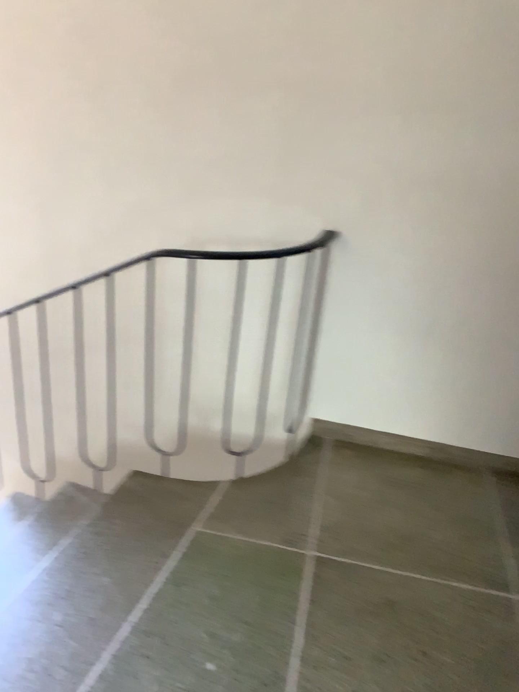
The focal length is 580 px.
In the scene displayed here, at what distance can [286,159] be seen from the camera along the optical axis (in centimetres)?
213

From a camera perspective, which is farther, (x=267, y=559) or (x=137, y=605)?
(x=267, y=559)

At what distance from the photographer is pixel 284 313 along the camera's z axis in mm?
2385

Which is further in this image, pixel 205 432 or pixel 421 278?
pixel 205 432

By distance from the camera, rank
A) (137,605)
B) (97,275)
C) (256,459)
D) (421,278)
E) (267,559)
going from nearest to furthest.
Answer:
(137,605), (267,559), (97,275), (421,278), (256,459)

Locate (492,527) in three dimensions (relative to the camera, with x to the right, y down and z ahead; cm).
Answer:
(86, 69, 213)

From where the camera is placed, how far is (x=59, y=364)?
2.73 metres

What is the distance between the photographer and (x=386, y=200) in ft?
6.95

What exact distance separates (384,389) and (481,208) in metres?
0.82

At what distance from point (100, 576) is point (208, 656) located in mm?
442

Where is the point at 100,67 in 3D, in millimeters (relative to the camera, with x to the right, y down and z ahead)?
(-583, -997, 2131)

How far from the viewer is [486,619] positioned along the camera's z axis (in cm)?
177

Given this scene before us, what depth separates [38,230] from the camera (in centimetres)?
246

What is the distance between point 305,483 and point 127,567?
76cm

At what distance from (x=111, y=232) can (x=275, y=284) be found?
2.36 feet

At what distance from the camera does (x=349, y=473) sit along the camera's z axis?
236 centimetres

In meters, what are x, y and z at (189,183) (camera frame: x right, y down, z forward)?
(-0.27, -0.60, 2.25)

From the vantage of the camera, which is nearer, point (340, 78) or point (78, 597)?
point (78, 597)

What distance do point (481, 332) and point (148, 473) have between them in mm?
1464

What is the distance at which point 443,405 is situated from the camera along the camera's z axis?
95.0 inches

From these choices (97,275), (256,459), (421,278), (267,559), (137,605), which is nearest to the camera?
(137,605)

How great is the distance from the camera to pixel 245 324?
2445 mm

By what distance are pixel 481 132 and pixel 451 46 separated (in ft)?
0.96
